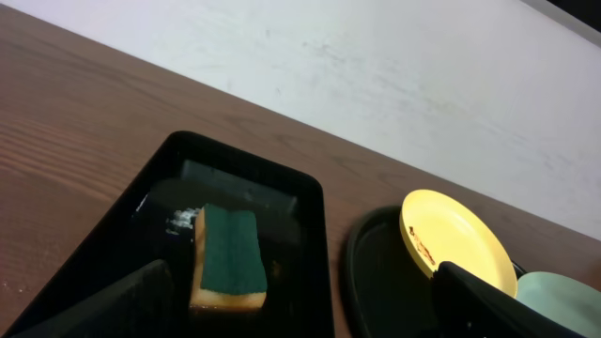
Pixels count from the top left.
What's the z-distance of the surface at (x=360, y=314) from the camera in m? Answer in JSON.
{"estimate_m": 0.285}
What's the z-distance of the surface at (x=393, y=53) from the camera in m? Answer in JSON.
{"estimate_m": 0.550}
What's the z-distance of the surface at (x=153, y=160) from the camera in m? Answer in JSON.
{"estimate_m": 0.300}
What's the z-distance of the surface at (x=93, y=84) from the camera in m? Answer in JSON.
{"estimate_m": 0.425}
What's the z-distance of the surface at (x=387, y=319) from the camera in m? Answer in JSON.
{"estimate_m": 0.305}
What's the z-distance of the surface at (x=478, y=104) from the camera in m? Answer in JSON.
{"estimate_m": 0.609}
